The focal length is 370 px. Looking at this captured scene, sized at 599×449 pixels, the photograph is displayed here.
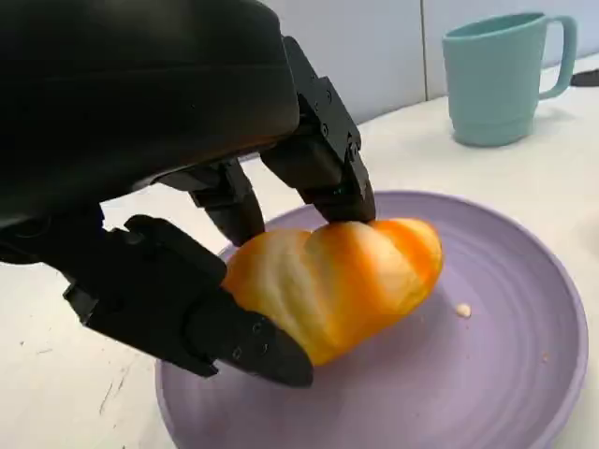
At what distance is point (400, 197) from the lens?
0.255 m

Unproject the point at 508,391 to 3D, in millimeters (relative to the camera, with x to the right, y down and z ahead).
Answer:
(82, 67, 147)

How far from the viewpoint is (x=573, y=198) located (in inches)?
9.73

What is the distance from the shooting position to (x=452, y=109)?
351mm

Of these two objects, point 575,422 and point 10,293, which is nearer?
point 575,422

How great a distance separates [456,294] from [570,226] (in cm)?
9.3

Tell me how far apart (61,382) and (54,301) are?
102 millimetres

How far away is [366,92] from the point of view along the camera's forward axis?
1.539 ft

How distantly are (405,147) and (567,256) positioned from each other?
209mm

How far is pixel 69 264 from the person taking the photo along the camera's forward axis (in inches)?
3.02

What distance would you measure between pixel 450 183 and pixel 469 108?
8.3cm

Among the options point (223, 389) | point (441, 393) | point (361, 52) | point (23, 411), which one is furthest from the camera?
point (361, 52)

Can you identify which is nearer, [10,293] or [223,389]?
[223,389]

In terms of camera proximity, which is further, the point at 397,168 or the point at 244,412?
the point at 397,168

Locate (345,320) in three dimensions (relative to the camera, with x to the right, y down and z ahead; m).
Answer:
(0.015, 0.035, 0.137)

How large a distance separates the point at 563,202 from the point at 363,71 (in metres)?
0.290

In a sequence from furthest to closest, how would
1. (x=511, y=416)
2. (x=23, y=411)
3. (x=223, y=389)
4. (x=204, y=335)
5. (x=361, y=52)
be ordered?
(x=361, y=52), (x=23, y=411), (x=223, y=389), (x=511, y=416), (x=204, y=335)

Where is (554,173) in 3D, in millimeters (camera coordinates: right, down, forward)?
(191, -40, 278)

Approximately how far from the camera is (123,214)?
41.8 centimetres

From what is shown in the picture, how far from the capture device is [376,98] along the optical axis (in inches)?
18.75

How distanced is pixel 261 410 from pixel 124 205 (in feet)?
1.160

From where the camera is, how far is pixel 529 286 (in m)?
0.180

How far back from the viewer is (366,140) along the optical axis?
1.394 feet
